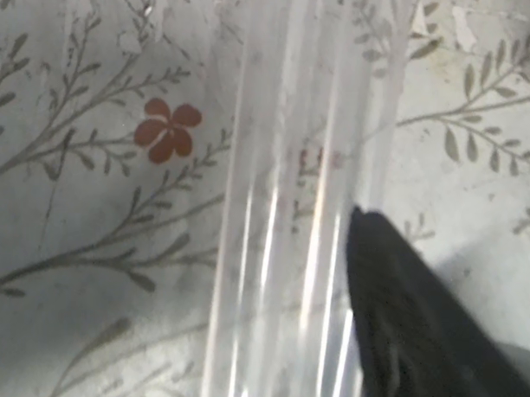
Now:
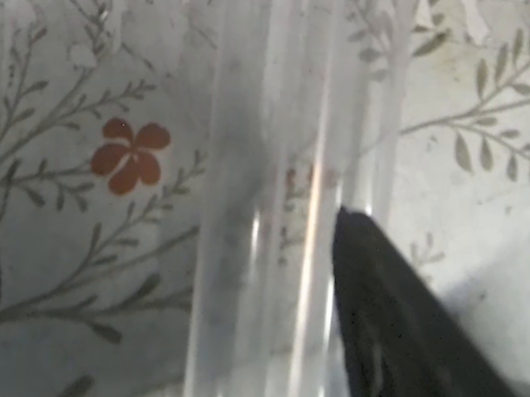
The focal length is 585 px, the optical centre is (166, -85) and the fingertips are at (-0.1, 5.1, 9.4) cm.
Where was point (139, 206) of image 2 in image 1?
[173, 174]
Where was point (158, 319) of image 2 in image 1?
[187, 273]
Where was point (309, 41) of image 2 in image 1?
[321, 41]
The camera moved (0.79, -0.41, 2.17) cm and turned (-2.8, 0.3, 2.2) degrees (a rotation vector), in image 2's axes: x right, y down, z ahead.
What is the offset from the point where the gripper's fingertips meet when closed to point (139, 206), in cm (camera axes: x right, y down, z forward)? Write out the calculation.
Match in image 1: (173, 174)
Lens distortion: small
With the camera's turn undone = (173, 174) rotated by (2.8, -0.3, -2.2) degrees = (179, 140)
Parallax in y = 140 - 206 = -66 px
Pixels from centre = 140 - (-85) = 225 px
Depth = (focal length · move down - pixels from centre · move ahead) / parallax = (585 · (-0.41) - 225 · 2.17) / (-66) = (-239.85 - 488.25) / (-66) = -728.1 / (-66) = 11.0 cm
Right of the camera ≈ -0.5 cm
Down from the camera ≈ 5.1 cm
Offset = (right, down, depth) - fingertips = (-0.5, 5.1, 11.0) - (-0.1, 5.1, 9.4) = (-0.4, 0.0, 1.6) cm
Would closing now pinch that exact spot? maybe
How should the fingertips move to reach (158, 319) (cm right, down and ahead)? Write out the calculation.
Match in image 1: (187, 273)
Lens distortion: small
With the camera's turn undone = (187, 273) rotated by (2.8, -0.3, -2.2) degrees = (196, 234)
Parallax in y = 234 - 319 = -85 px
Pixels from centre = 234 - (-85) = 319 px
Depth = (focal length · move down - pixels from centre · move ahead) / parallax = (585 · (-0.41) - 319 · 2.17) / (-85) = (-239.85 - 692.23) / (-85) = -932.08 / (-85) = 11.0 cm
Right of the camera ≈ -0.1 cm
Down from the camera ≈ 7.1 cm
Offset = (right, down, depth) - fingertips = (-0.1, 7.1, 11.0) - (-0.1, 5.1, 9.4) = (0.0, 2.0, 1.6) cm
Would closing now pinch that exact spot? no
